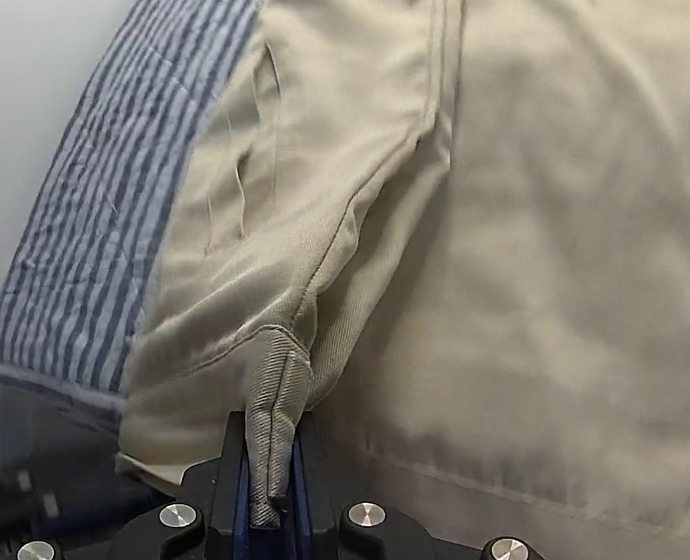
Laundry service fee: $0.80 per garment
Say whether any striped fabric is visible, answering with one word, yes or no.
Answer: Yes
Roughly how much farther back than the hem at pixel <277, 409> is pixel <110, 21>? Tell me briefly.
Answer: 0.365 meters, approximately.
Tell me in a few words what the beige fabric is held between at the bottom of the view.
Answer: Between the gripper's dark jaws
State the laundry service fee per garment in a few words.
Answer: $0.80 per garment
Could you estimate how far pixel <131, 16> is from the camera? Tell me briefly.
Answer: 0.472 meters or so.
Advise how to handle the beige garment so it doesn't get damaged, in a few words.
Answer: Grip it gently, avoid yanking seams
